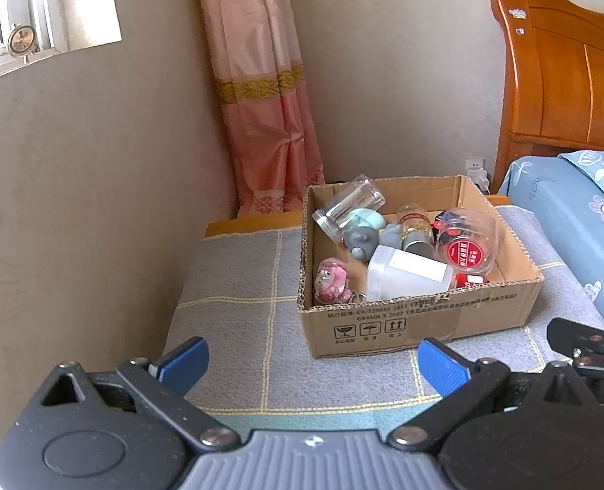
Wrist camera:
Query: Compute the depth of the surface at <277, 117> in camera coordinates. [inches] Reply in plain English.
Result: Depth: 30.1 inches.
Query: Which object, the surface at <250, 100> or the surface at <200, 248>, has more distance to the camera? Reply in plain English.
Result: The surface at <250, 100> is deeper.
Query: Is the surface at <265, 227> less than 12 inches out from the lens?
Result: no
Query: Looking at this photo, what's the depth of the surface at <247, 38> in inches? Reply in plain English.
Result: Estimated at 24.4 inches.
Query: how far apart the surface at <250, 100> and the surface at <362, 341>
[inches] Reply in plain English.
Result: Looks like 24.9 inches.
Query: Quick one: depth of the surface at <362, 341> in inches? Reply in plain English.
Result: About 11.9 inches from the camera.
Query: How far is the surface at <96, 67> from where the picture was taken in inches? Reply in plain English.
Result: 12.6 inches or so.
